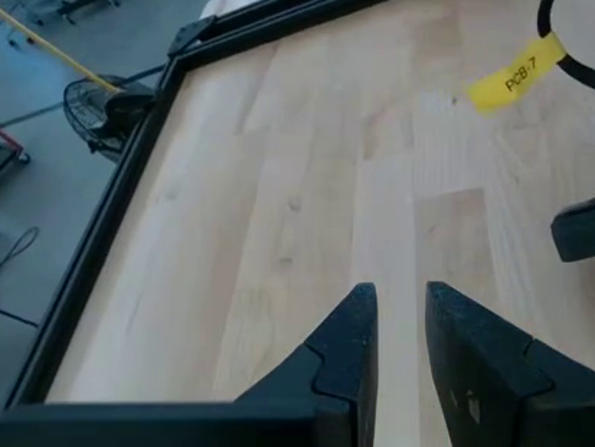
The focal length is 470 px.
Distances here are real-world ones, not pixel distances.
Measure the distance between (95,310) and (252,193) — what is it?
172mm

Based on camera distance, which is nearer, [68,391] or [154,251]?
[68,391]

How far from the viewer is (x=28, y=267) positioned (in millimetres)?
2291

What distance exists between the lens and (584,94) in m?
0.31

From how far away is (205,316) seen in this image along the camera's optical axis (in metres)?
0.37

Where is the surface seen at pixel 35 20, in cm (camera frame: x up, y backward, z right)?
(200.0, -486.5, -256.5)

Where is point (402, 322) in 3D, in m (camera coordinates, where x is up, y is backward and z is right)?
(-0.061, -0.284, 0.065)

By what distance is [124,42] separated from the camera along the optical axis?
3524 millimetres

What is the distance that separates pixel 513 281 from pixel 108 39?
404.7 cm

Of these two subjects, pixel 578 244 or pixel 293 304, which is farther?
pixel 293 304

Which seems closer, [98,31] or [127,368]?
[127,368]

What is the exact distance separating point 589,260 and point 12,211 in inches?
118.31

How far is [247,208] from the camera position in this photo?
1.366 feet

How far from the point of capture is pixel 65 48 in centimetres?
407.7

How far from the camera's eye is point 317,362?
0.223ft

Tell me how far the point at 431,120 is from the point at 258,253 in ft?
0.58

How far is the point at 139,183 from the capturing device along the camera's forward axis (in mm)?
523
